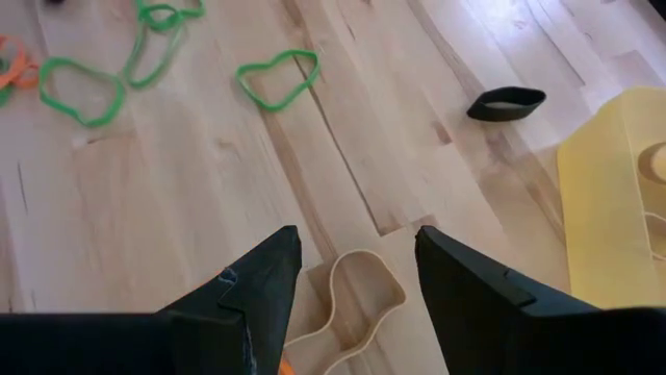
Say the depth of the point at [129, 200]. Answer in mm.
Its depth is about 230 mm.
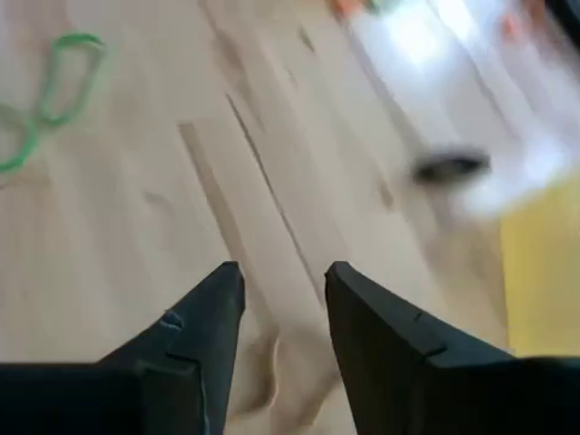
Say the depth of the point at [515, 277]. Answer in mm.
Its depth is about 298 mm.
